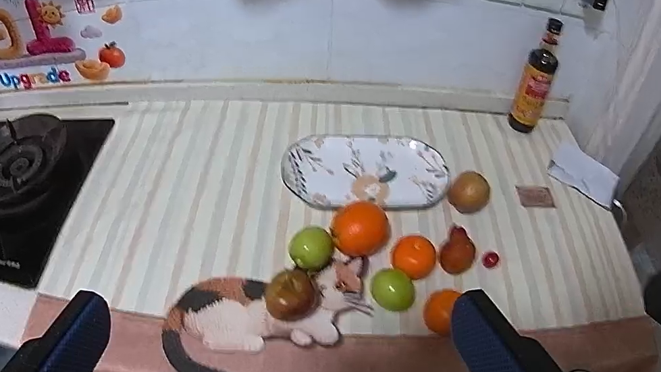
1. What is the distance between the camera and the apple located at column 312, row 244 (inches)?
21.8 in
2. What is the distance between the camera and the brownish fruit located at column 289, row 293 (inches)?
19.4 in
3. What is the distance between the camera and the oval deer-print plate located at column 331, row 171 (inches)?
27.3 in
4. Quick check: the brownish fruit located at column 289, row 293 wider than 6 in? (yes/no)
No
